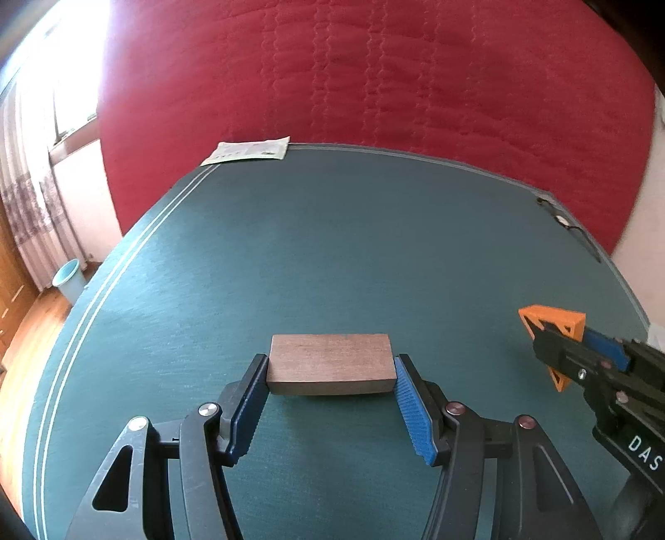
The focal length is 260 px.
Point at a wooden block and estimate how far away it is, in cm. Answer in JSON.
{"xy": [308, 364], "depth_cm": 11.3}
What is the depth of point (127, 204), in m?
0.530
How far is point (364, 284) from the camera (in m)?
0.183
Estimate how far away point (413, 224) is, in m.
0.245
